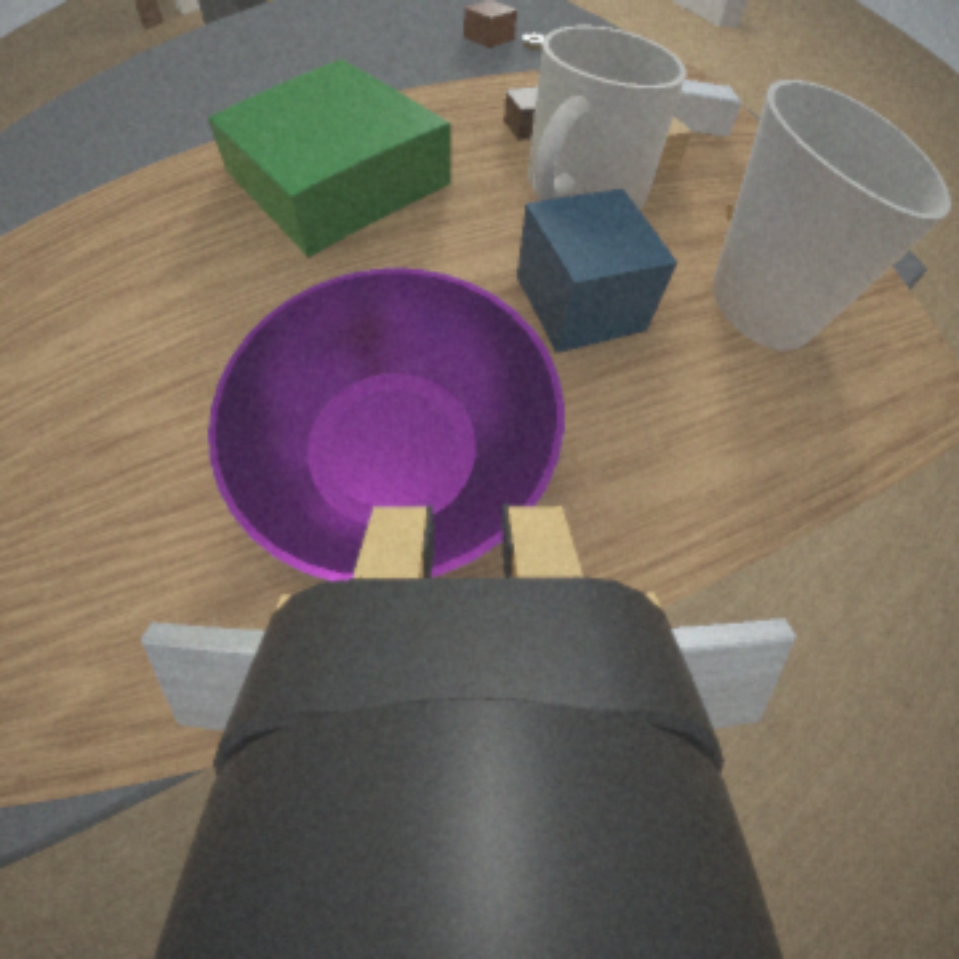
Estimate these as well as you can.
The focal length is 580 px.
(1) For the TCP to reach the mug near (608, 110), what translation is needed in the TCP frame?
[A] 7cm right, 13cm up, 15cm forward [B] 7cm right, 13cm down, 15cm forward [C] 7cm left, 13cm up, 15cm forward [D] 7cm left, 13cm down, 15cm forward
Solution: [A]
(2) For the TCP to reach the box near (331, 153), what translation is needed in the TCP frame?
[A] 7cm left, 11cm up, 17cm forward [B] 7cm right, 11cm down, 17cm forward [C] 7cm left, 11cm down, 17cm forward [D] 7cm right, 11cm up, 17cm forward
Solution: [A]
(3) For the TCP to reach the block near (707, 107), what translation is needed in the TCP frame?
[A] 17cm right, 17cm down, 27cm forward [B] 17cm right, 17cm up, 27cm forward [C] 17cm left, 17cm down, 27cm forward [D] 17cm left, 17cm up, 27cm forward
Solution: [B]
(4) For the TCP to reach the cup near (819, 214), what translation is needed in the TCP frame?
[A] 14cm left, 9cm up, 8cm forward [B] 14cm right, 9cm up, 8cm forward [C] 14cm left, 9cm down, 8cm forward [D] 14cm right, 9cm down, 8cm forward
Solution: [B]
